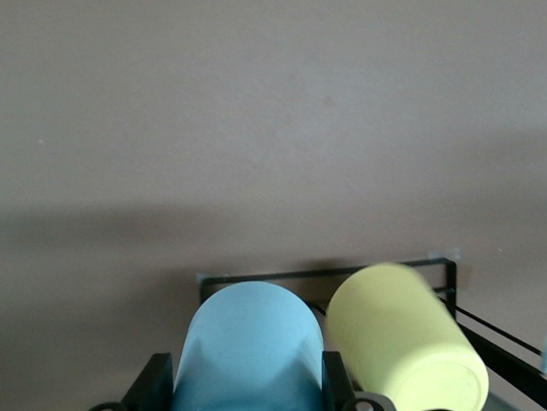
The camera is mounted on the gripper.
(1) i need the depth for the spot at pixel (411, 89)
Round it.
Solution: 0.34 m
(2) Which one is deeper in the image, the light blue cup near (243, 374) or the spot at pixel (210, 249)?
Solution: the spot at pixel (210, 249)
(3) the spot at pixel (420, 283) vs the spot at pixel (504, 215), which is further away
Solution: the spot at pixel (504, 215)
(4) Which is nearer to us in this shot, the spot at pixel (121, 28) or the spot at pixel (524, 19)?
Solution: the spot at pixel (121, 28)
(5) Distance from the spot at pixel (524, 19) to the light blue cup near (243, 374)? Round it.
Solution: 0.39 m
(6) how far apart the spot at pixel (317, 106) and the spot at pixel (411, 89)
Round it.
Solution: 0.08 m
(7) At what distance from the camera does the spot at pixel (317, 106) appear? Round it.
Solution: 0.33 m
